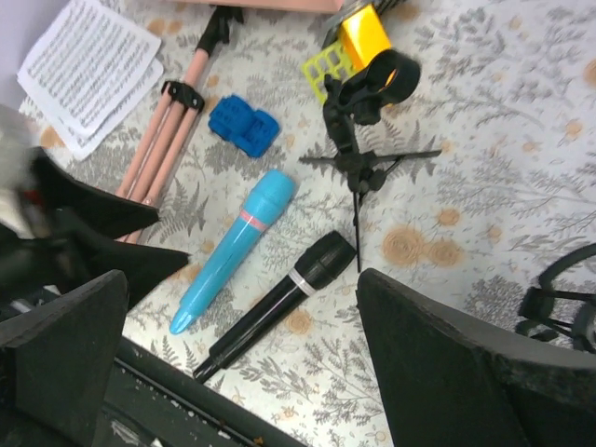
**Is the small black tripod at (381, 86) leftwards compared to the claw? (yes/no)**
no

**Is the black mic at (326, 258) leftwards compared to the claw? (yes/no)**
no

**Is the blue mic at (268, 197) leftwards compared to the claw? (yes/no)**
no

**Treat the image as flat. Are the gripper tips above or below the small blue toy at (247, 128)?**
below

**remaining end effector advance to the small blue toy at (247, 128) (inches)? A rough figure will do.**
14

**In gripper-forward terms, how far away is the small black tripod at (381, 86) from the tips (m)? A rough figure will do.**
0.15

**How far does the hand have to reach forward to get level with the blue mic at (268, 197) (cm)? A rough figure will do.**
25

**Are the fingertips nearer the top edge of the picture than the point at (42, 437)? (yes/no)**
yes

